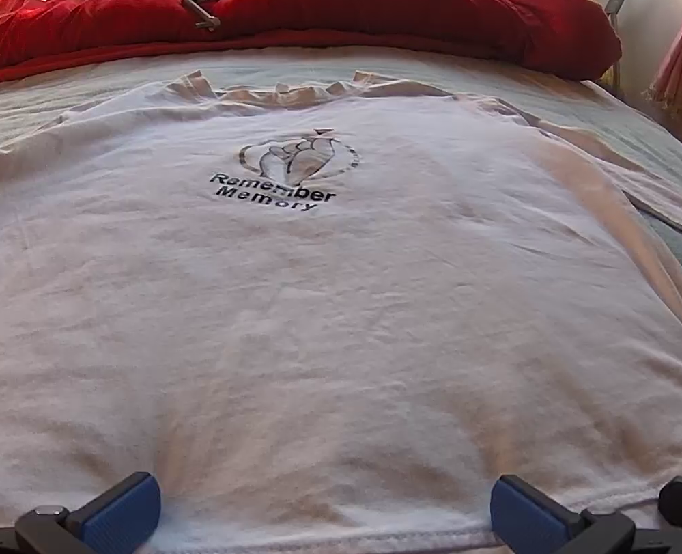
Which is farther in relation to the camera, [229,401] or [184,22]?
[184,22]

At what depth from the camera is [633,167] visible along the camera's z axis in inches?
17.68

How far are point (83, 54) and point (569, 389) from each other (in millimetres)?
806

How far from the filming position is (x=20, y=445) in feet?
0.457

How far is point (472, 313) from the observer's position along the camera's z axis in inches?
8.40

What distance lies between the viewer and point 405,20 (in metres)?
0.771

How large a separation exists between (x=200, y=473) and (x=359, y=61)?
2.085 ft

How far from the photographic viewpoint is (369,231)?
262 millimetres

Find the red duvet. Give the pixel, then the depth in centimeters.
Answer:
[209,29], 71.4 centimeters

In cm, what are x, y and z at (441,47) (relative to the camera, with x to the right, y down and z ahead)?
(17.2, -40.1, 80.8)

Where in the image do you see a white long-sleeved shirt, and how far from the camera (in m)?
(305, 322), 0.201 m

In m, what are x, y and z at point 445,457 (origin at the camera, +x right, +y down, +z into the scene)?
(0.034, 0.057, 0.154)

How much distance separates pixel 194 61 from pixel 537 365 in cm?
62.4

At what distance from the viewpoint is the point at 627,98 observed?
2.059 meters

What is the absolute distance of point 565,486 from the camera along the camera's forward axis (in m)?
0.148

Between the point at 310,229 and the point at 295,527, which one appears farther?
the point at 310,229

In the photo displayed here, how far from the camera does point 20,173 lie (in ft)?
0.972

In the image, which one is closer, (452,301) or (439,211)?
(452,301)

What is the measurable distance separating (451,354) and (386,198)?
0.414ft
